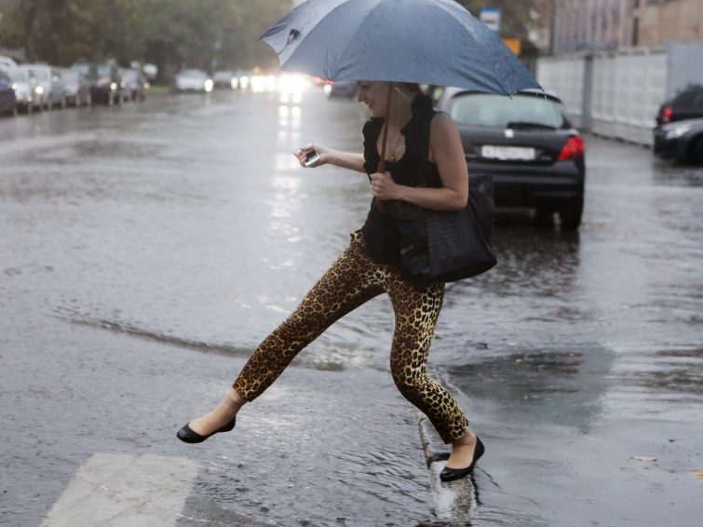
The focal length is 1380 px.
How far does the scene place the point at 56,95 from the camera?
49710 mm

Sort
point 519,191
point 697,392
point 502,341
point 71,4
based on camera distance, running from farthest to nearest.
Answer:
point 71,4 → point 519,191 → point 502,341 → point 697,392

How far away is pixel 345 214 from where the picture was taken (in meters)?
15.8

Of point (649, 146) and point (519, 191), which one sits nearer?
point (519, 191)

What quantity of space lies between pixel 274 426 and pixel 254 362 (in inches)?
29.9

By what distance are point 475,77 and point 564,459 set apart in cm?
182

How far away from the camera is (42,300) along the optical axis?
30.6ft

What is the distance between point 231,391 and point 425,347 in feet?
2.74

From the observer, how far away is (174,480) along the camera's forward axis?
5285mm

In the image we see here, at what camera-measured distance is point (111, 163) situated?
22451 mm

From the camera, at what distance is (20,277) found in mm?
10320

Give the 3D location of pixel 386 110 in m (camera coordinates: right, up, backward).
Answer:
(0.13, 0.57, -5.16)

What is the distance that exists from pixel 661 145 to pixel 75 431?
25.1 meters

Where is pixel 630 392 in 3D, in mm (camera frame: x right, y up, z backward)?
(1476, -681, -7300)

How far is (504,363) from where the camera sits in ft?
26.2

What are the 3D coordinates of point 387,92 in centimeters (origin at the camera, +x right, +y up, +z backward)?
(14, 64, -515)

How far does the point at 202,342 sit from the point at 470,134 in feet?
24.2

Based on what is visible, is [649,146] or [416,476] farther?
[649,146]

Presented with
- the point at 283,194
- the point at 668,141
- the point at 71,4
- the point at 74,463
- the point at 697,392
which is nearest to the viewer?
the point at 74,463

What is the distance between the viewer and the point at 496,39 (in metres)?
5.35

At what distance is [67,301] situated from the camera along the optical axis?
30.7ft

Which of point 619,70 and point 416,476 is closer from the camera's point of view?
point 416,476

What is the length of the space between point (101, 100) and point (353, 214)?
45313mm
